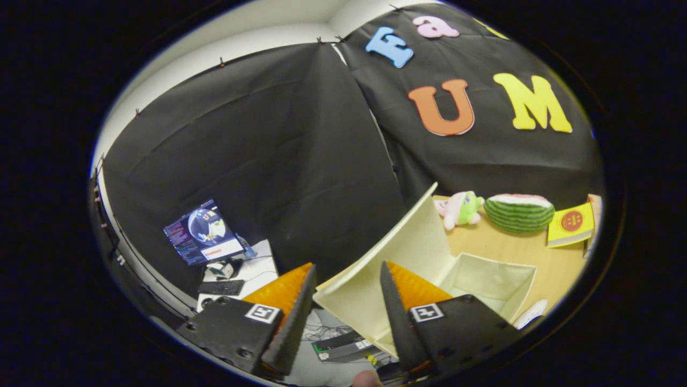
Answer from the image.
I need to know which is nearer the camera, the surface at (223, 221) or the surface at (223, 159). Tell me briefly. Looks like the surface at (223, 221).
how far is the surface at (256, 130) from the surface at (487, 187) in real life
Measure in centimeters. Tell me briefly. They're about 125.9 centimetres apart.
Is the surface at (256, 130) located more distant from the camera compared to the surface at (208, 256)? yes
